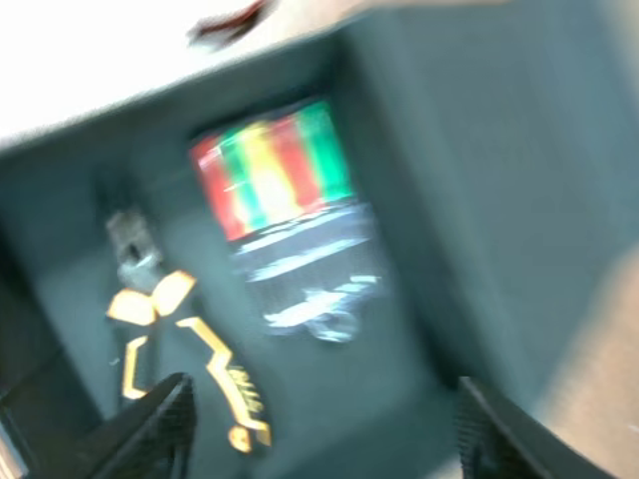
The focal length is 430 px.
- For this image, determine the depth of the spot at x=417, y=359. Tell me briefly.
- It's about 26.3 centimetres away.
- Which is closer to where the photo was taken from, the spot at x=384, y=374 or the spot at x=474, y=274? Tell me briefly.
- The spot at x=474, y=274 is nearer.
- How far back from the lens is the spot at x=244, y=182? Tell me briefly.
- Around 22.6 centimetres.
- Please tell me the depth of the spot at x=388, y=254 as seen from the camera. Tell me briefly.
- About 24.4 centimetres from the camera.
